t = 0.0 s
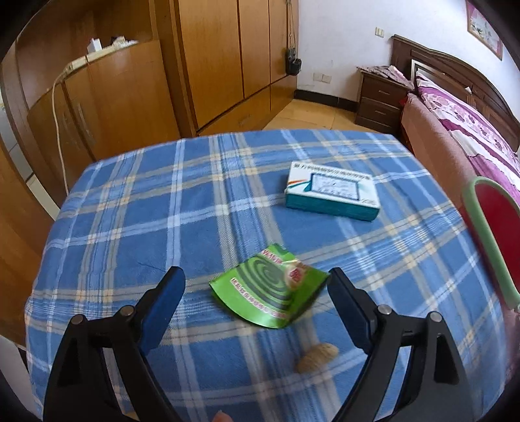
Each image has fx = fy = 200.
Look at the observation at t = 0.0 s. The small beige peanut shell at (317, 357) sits 9.8cm from the camera.
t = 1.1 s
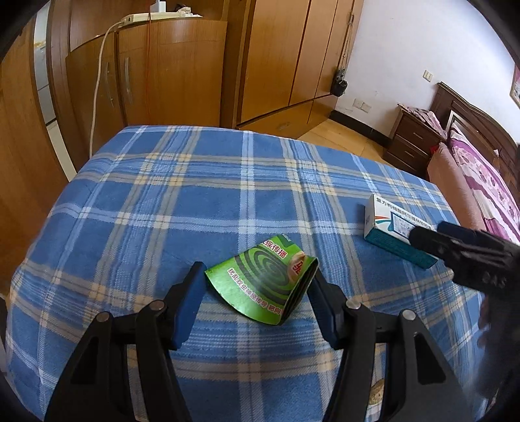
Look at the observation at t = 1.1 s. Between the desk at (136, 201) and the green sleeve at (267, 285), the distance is 12.8cm.
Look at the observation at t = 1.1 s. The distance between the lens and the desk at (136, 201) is 15.1cm.
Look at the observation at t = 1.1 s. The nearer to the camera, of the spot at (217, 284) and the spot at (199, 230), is the spot at (217, 284).
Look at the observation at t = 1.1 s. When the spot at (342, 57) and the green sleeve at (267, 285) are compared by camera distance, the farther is the spot at (342, 57).
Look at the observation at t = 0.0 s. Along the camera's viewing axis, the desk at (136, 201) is 19.1cm out.
